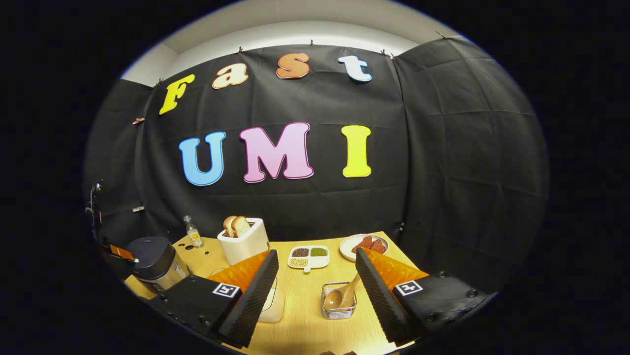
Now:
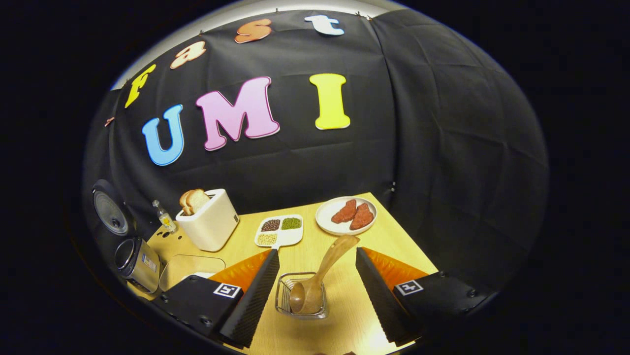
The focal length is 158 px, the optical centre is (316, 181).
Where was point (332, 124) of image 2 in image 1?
[356, 173]
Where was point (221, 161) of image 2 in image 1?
[257, 193]
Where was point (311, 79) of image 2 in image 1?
[342, 129]
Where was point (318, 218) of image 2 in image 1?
[341, 249]
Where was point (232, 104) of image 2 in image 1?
[274, 145]
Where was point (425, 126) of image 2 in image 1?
[432, 174]
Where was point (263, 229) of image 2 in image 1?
[293, 254]
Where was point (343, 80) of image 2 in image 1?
[369, 132]
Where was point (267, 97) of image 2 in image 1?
[306, 144]
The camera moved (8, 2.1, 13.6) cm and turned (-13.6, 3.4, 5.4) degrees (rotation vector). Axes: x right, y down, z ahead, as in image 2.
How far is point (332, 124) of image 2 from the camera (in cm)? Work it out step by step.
Same point in image 1: (356, 173)
Lens distortion: too large to triangulate
Depth ≈ 64.0 cm
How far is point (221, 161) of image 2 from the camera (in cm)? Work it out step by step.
Same point in image 1: (257, 193)
Lens distortion: too large to triangulate
Depth ≈ 59.5 cm
